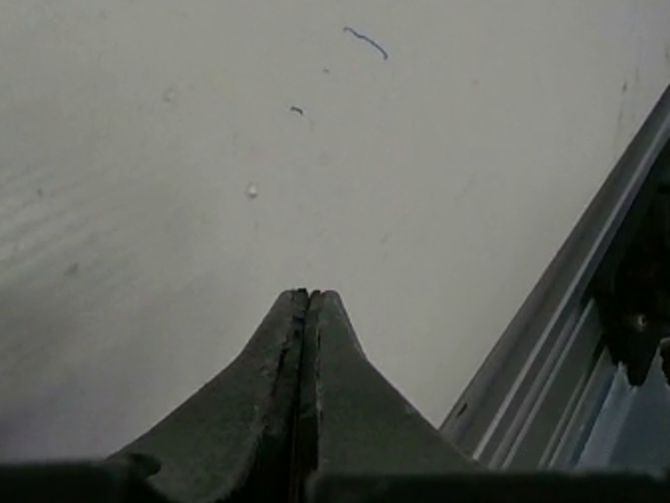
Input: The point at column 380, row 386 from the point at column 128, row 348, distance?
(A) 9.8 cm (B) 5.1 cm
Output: A
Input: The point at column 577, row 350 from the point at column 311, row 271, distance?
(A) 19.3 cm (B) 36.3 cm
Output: A
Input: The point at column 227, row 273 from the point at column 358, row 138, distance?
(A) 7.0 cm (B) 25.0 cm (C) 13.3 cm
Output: A
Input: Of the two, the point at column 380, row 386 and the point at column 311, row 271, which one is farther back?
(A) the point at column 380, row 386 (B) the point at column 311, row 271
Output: B
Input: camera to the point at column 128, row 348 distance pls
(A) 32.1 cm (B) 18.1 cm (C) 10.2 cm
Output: B
